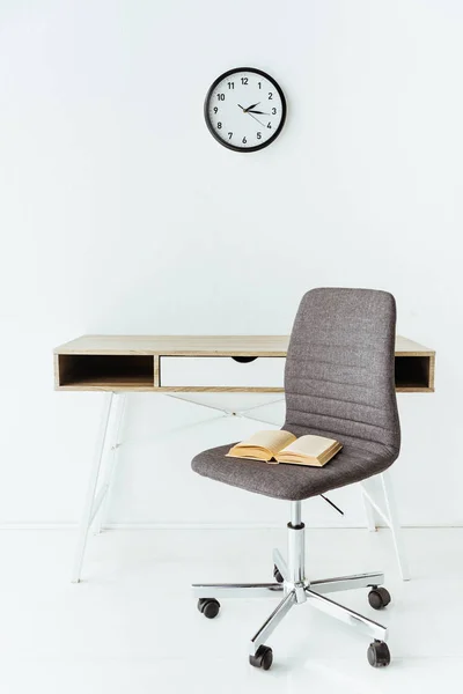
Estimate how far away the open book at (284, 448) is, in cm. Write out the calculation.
Opposite edges: (234, 444), (335, 455)
True size ≈ 28.1 cm
Size in pixels = √((335 − 234)² + (455 − 444)²) = 102 px
Focal length ≈ 730 px
Distance from the camera = focal length × true size ÷ size in pixels = 730 × 28.1 ÷ 102 = 201.1 cm
